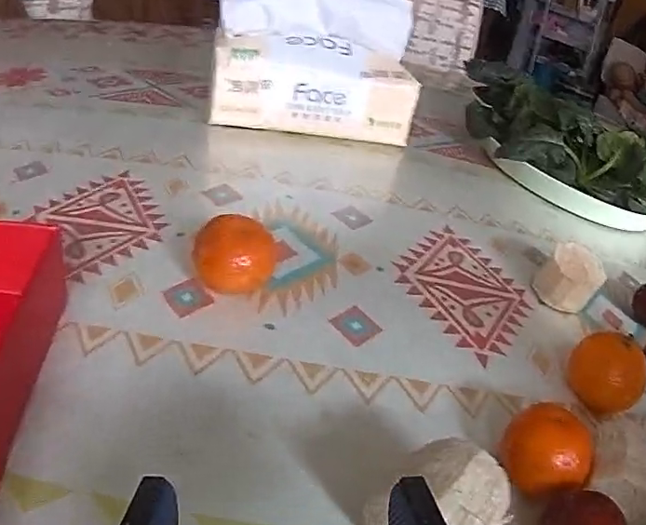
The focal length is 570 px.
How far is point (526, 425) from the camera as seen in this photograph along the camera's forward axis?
0.589ft

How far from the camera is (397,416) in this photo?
0.663 ft

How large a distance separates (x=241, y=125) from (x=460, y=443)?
0.278 metres

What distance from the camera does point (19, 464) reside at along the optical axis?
0.498 ft

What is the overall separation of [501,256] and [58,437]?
24.7 centimetres

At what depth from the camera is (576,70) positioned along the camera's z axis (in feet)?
11.588

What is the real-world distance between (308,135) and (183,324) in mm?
214

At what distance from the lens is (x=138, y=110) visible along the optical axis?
38.5cm

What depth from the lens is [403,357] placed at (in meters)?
0.229

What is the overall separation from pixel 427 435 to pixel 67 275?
0.161 m

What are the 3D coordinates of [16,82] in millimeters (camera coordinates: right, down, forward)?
(-248, -157, 410)

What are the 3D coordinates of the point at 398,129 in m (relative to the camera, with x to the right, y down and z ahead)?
(0.053, -0.094, 0.395)

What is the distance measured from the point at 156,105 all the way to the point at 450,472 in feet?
1.123

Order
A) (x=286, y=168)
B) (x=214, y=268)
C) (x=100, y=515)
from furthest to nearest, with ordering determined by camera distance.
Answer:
(x=286, y=168) → (x=214, y=268) → (x=100, y=515)

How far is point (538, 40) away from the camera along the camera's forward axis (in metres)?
3.563

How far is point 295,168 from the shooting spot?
1.145 feet

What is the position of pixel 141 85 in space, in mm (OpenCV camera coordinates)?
(-142, -145, 429)

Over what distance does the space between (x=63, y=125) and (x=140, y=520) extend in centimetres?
32.7

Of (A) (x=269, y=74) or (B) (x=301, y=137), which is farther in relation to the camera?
(B) (x=301, y=137)

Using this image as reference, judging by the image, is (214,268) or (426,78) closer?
(214,268)

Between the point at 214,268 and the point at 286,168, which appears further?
the point at 286,168

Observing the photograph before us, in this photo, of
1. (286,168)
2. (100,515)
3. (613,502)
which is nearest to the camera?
(100,515)

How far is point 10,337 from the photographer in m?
0.153
